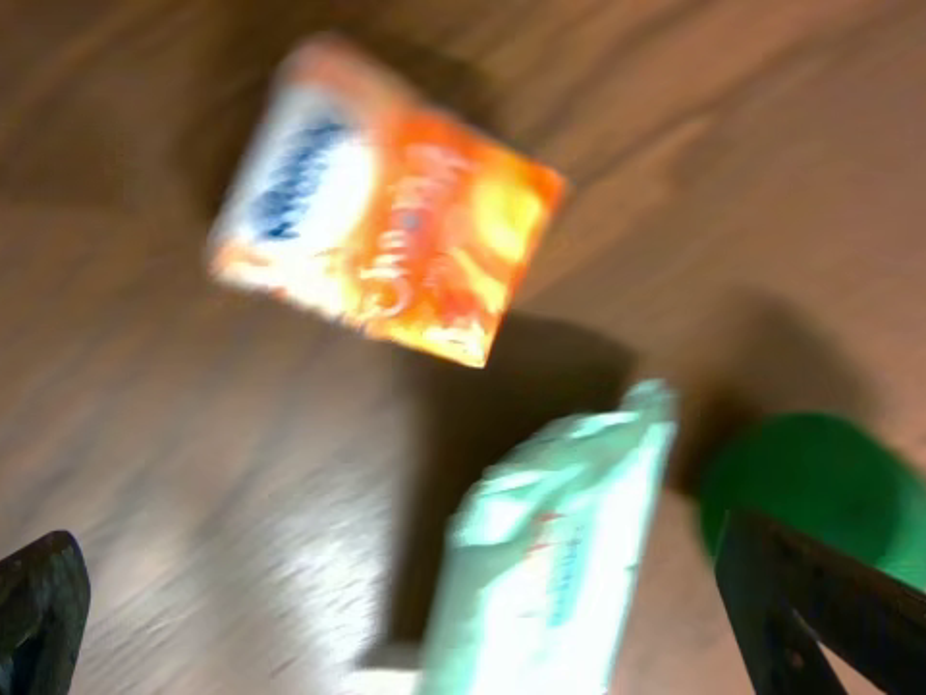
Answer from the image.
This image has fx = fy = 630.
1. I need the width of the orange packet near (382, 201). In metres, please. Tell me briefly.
The orange packet near (382, 201) measures 0.073 metres across.
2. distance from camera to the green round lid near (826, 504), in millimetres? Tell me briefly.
In this image, the depth of the green round lid near (826, 504) is roughly 185 millimetres.
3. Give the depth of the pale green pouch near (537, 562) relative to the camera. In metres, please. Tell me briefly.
The depth of the pale green pouch near (537, 562) is 0.169 metres.
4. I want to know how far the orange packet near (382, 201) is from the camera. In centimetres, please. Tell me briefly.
Seen from the camera, the orange packet near (382, 201) lies at a depth of 14.2 centimetres.
